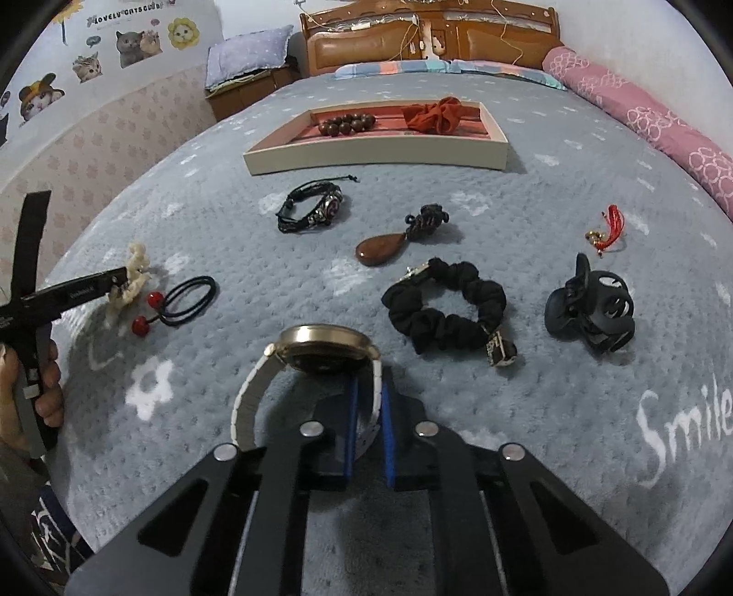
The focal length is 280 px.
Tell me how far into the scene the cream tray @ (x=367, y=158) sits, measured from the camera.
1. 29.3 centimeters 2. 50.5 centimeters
1. 29.3 centimeters
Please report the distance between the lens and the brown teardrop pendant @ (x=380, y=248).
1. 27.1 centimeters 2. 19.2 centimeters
2. 19.2 centimeters
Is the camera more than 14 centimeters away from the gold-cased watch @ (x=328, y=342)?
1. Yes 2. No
2. No
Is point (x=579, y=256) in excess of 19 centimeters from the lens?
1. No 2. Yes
1. No
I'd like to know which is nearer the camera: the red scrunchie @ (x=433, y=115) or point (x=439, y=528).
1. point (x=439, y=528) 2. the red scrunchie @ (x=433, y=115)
1. point (x=439, y=528)
